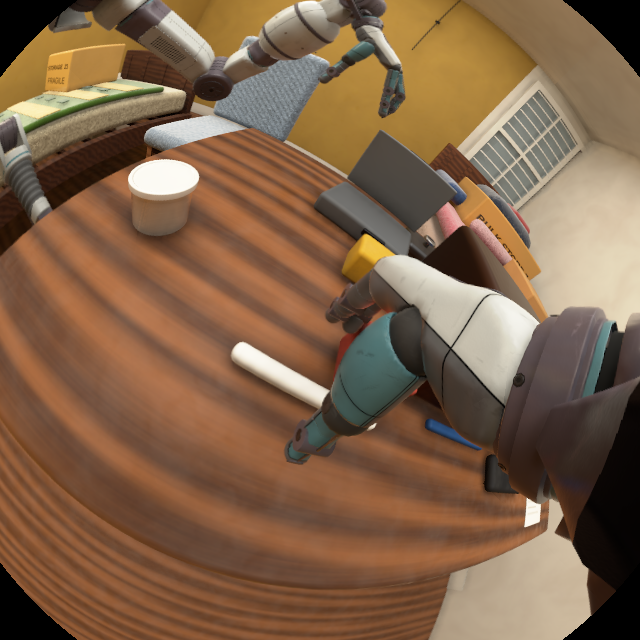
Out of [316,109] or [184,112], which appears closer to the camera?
[184,112]

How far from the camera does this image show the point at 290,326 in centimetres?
29.0

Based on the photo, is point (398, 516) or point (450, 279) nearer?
point (450, 279)

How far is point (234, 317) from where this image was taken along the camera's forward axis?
0.258 metres

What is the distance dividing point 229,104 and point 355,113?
1.695 m

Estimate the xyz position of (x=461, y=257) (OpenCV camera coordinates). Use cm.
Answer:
(23.3, -10.3, 34.3)

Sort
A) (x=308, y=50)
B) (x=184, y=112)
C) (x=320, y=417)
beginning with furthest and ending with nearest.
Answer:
(x=184, y=112)
(x=308, y=50)
(x=320, y=417)

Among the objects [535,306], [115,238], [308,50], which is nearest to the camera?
[115,238]

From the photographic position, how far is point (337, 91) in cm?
170.5

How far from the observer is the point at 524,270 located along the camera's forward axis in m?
1.220

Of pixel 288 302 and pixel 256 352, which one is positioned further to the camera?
pixel 288 302

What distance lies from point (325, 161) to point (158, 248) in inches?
107.76

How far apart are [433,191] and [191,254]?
49.8cm

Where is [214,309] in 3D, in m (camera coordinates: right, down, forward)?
(-0.117, -0.012, 0.250)

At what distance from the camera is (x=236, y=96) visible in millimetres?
787

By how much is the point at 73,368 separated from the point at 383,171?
63.4 cm

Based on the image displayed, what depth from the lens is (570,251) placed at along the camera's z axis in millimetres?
1185

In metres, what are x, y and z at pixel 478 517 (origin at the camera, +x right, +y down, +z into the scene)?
(0.290, 0.361, 0.268)

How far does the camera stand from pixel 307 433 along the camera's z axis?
142 millimetres

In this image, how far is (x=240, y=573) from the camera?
4.80 inches

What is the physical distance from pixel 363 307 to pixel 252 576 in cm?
27.2

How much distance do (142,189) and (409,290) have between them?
0.285 meters

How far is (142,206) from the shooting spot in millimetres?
208
